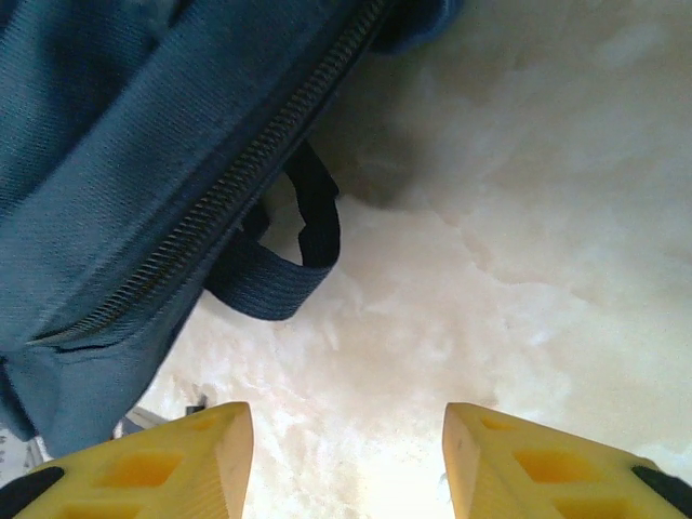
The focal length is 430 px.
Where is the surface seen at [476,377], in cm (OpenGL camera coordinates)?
(5.0, -4.3, -16.2)

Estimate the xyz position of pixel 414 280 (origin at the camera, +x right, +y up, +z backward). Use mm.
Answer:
(30, -7, -186)

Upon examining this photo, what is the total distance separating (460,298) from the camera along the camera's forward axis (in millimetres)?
170

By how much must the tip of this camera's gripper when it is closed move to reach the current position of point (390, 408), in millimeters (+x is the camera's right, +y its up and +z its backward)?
(19, -29, -96)

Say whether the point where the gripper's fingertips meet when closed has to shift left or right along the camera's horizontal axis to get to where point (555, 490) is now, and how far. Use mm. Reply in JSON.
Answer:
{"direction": "right", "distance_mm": 29}

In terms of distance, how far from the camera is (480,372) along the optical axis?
0.529ft

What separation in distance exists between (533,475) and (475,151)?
12.9 cm

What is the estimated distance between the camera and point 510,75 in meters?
0.163

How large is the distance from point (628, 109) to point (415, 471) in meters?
0.155

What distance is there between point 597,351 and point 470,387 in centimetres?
4.7

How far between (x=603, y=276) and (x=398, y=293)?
8.3 cm

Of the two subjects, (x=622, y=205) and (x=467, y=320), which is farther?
(x=467, y=320)

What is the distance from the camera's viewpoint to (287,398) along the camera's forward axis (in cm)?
24.2

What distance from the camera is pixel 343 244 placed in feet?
0.722

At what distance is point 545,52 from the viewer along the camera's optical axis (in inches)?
6.05

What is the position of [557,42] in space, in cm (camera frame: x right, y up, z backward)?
(7.6, 8.0, -15.1)

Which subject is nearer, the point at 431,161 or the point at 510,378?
the point at 510,378

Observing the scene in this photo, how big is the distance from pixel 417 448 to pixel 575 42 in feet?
0.542

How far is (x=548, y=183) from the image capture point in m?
0.149

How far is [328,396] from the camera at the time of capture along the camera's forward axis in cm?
21.8

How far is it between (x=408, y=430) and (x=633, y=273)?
10.6 cm

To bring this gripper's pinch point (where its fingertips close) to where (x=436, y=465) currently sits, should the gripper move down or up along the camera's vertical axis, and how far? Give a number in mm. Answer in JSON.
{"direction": "down", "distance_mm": 46}

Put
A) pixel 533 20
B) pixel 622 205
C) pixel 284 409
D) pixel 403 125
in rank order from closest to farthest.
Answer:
pixel 622 205 → pixel 533 20 → pixel 403 125 → pixel 284 409

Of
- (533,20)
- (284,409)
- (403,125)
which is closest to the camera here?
(533,20)

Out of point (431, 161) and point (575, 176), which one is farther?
point (431, 161)

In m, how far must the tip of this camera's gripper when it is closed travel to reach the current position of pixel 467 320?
0.088

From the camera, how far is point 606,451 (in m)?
0.069
